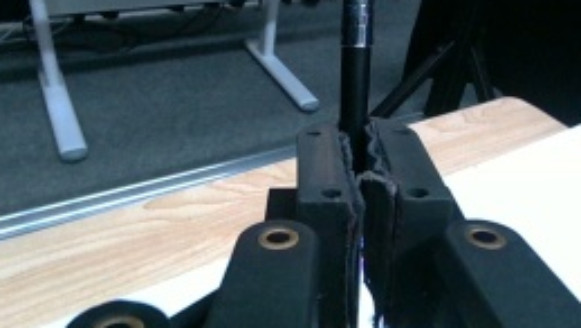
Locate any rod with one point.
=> (353,21)
